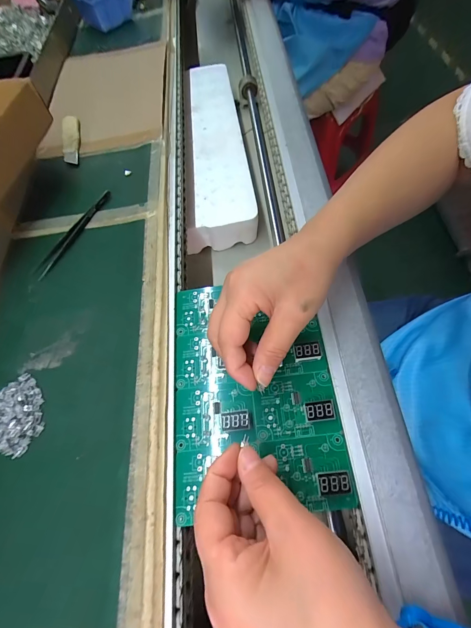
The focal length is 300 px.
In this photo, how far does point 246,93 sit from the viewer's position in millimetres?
611

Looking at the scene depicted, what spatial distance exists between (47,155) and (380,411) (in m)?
0.54

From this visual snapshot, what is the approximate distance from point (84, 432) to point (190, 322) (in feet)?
0.43

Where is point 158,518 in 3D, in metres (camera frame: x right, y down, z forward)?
(-0.056, 0.150, 0.228)

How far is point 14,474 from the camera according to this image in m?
0.26

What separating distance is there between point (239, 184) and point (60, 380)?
34.8 centimetres

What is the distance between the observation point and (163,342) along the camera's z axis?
0.950ft

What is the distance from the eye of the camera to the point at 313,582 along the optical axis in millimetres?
139

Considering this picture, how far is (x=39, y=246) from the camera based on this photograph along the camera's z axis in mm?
369

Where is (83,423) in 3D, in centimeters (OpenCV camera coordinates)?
(-13.3, 9.5, 27.2)

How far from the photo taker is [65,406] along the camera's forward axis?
0.28 meters

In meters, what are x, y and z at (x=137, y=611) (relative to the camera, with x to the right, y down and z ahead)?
(-0.064, 0.195, 0.204)

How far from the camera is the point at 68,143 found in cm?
43.9

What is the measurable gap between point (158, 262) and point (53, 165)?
0.26 metres

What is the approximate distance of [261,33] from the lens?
21.71 inches

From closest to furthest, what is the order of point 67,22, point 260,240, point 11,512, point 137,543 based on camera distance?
1. point 137,543
2. point 11,512
3. point 260,240
4. point 67,22

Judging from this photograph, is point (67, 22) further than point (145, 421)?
Yes

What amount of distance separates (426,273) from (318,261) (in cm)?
104.5

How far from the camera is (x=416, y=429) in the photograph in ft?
1.14

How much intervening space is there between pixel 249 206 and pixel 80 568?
0.42 metres

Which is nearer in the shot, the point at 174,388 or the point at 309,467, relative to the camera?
the point at 309,467

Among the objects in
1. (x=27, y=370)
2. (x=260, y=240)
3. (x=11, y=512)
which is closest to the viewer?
(x=11, y=512)

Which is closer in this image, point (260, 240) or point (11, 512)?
point (11, 512)
